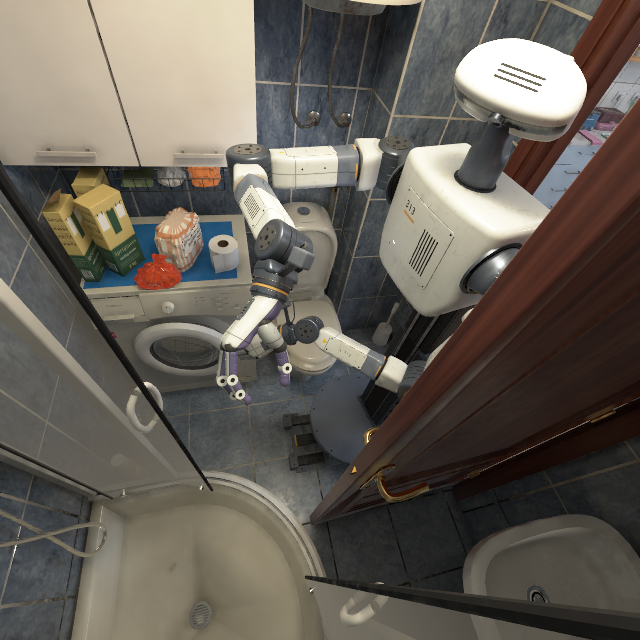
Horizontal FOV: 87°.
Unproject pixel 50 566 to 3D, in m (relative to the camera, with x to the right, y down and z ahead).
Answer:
(-0.821, 0.750, 1.024)

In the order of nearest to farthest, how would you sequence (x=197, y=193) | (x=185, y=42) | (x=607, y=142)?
(x=607, y=142) < (x=185, y=42) < (x=197, y=193)

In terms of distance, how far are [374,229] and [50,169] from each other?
1312 mm

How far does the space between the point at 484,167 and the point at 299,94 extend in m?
0.981

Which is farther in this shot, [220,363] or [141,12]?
[141,12]

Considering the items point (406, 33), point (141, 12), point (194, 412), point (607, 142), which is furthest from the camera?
point (194, 412)

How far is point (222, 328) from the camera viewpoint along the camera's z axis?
1.485 meters

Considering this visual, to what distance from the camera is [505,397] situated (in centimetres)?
54.7

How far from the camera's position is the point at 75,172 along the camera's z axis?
4.370 feet

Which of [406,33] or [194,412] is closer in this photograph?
[406,33]

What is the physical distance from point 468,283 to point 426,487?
48.8cm

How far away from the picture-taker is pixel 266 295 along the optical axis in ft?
1.649

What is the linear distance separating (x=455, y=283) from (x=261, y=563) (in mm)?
1393

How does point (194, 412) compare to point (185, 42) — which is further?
point (194, 412)

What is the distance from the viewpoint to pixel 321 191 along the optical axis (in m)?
1.633

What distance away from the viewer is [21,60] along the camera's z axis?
80.4 cm

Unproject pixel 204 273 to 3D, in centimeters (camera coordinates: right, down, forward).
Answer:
(-44.9, -18.1, 130.7)

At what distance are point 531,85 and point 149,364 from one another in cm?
159.1

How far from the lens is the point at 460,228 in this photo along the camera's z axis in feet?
1.944

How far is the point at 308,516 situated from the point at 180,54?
179.8 cm

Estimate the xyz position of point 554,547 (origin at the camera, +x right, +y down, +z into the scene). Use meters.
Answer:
(0.693, 0.672, 0.994)

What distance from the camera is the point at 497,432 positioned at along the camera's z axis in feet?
2.687

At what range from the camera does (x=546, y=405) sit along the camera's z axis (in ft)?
2.284
